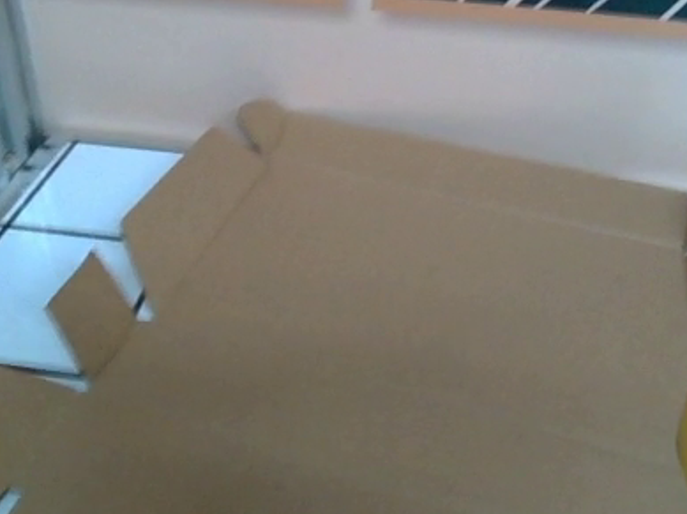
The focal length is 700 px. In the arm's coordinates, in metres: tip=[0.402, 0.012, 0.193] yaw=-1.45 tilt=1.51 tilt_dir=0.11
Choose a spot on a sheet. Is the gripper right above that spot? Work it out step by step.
Sheet: at (417, 329)
Spot straight below the gripper: below the picture
Gap right in the picture ≈ 0.054 m
Gap up in the picture ≈ 0.203 m
Picture right, in the arm's axes = (cos(yaw), sin(yaw)) = (cos(-1.45), sin(-1.45)) = (0.121, -0.993)
Picture up, in the arm's axes = (-sin(yaw), cos(yaw)) = (0.993, 0.121)
Move = gap right * picture right + gap up * picture up = 0.054 * (0.121, -0.993) + 0.203 * (0.993, 0.121) = (0.208, -0.029) m
Goal = tip + move = (0.402, 0.012) + (0.208, -0.029) = (0.610, -0.017) m
Length of the move = sqrt(0.208^2 + (-0.029)^2) = 0.210 m
Lined up (within 0.02 m)? 0.210 >= 0.02, so no
